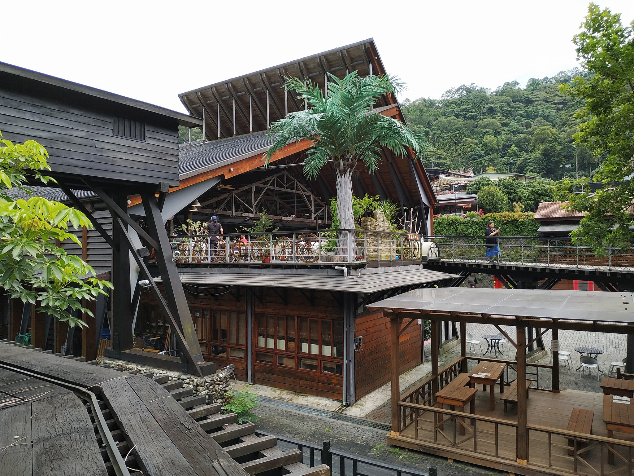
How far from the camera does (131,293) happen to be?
1282 centimetres

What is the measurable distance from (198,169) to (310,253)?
4624 millimetres

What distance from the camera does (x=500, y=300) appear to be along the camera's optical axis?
874cm

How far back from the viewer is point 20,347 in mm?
5094

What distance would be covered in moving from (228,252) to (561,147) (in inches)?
2117

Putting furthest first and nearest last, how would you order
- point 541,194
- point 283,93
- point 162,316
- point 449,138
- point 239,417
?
point 449,138
point 541,194
point 283,93
point 162,316
point 239,417

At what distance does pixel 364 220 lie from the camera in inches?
530

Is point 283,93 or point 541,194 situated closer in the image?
point 283,93

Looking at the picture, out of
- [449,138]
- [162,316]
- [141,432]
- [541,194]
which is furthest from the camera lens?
[449,138]

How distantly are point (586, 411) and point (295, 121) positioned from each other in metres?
9.46

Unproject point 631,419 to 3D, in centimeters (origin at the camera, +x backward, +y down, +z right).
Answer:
(-723, 317, 551)

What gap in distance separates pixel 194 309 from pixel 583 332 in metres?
21.3

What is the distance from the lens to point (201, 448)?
2.31 meters

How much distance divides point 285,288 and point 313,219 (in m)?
10.1

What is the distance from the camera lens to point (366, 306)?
8.89m

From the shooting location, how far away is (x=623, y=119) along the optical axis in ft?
33.4

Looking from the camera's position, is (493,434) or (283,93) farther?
(283,93)

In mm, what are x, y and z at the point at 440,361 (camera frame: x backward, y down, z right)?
(-16219, 4830, 4855)

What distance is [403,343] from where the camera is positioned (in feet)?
47.1

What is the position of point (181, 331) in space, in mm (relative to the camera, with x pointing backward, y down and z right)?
(-8984, 2030, -2945)

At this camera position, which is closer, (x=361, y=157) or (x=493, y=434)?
(x=493, y=434)

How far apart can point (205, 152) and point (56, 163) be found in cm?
1184

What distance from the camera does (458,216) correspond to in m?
35.6
